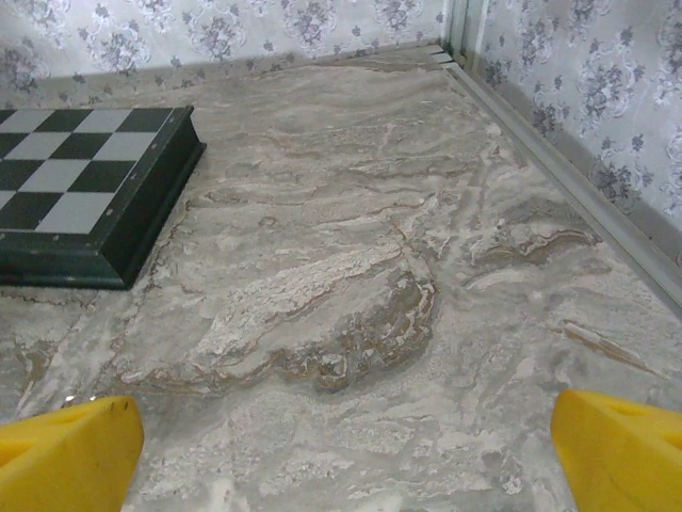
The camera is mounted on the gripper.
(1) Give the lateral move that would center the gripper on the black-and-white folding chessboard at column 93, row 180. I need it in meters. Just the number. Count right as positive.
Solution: -0.189
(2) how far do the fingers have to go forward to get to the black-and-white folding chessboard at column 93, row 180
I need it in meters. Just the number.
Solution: 0.239
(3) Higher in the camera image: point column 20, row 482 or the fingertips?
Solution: the fingertips
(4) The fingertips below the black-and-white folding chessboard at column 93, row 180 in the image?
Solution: yes
